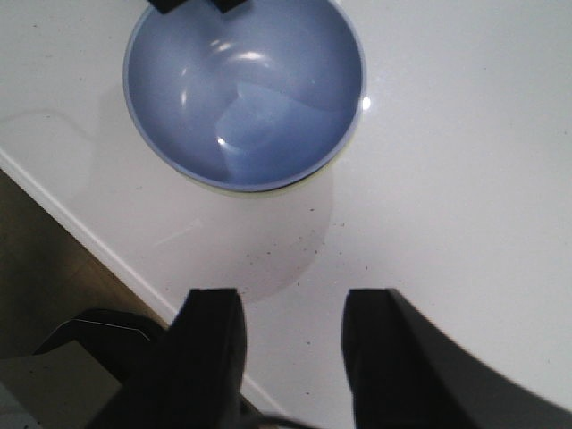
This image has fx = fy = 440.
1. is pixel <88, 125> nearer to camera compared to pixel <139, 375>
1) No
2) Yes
1)
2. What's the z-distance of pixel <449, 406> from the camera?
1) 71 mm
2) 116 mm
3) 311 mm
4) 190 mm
1)
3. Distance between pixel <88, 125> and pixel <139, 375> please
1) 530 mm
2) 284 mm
2)
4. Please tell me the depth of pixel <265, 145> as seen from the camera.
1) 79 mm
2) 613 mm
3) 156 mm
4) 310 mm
4)
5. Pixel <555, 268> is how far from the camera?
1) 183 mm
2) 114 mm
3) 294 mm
3)
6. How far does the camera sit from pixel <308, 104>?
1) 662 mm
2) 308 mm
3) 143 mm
2)
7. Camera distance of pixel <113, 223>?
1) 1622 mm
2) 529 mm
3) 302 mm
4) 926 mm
3)
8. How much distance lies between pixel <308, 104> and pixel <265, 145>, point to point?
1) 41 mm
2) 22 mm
1)
